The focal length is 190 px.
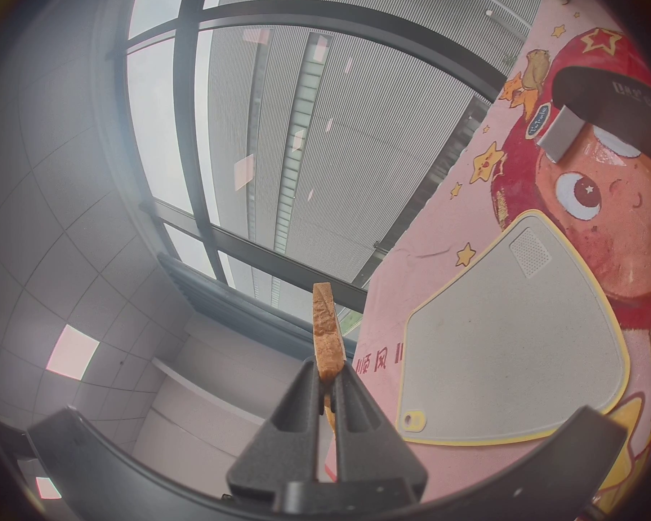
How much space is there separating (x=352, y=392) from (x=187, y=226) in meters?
1.895

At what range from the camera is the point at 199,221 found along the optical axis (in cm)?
139.2

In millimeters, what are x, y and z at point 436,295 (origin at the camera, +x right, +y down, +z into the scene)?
(168, 54, 256)

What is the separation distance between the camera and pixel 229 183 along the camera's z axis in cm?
110.4

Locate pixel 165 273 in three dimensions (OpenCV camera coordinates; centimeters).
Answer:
(-215.2, 16.2, 204.8)

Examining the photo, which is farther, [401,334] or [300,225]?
[300,225]

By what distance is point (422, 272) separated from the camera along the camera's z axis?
331mm

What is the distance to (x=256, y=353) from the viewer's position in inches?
117.91

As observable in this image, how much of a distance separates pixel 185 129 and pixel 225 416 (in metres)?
3.611

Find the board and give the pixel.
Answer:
(516,346)

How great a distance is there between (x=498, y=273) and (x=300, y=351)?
8.232 feet

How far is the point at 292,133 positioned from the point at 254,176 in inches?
14.53

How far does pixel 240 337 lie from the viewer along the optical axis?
10.025 ft

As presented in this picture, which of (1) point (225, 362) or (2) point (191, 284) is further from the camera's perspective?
(1) point (225, 362)

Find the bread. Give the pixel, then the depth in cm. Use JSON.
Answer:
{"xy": [329, 333], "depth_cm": 9.1}

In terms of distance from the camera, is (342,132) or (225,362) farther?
(225,362)

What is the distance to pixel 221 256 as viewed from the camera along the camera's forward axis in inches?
68.68

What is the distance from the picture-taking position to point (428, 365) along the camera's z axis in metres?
0.202

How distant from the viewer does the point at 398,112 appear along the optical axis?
594 mm
